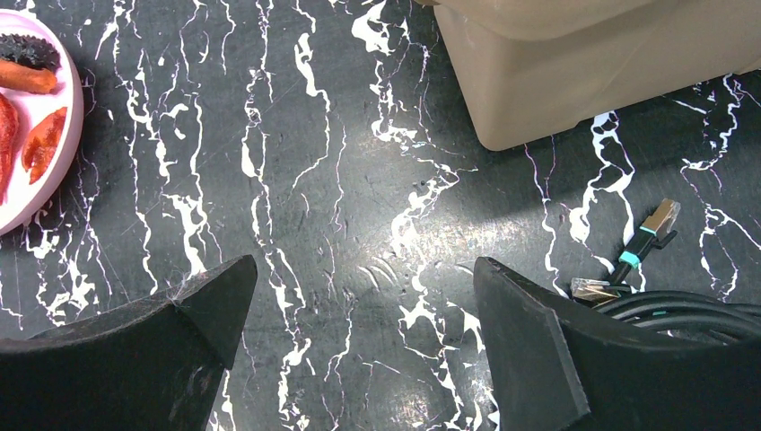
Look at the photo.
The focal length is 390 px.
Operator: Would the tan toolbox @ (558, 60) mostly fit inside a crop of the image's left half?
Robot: No.
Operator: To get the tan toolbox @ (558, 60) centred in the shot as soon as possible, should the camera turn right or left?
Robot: Right.
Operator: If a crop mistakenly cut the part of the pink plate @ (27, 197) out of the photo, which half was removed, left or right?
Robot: Left.
